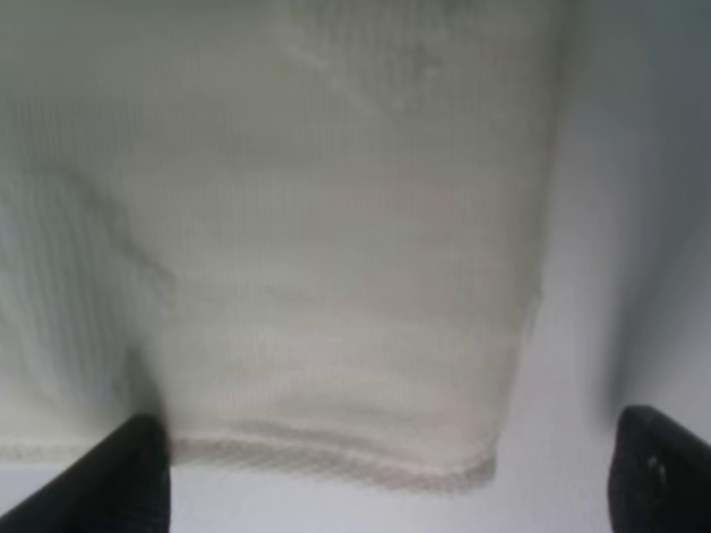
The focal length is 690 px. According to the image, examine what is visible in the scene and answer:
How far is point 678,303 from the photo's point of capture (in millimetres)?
107

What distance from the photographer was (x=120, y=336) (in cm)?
10.9

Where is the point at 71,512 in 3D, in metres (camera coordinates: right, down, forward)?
(-0.032, 0.028, 0.078)

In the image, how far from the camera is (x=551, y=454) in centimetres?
11.7

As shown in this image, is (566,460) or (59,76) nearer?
(59,76)

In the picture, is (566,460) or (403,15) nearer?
(403,15)

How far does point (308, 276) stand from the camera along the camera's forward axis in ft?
0.34

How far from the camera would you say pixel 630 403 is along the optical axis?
114mm

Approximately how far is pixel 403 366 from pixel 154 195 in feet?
0.15

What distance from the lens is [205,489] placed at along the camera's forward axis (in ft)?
0.40

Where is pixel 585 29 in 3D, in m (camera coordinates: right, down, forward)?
(0.031, -0.032, 0.092)

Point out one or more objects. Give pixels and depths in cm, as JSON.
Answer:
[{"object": "cream towel", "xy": [335, 223], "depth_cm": 10.2}]

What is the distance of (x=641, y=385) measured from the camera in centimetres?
11.3

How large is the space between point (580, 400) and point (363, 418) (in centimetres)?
3.6

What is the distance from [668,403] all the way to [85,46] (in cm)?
10.4

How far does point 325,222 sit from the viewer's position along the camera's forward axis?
10.2 cm

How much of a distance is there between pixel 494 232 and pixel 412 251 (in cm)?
1.2
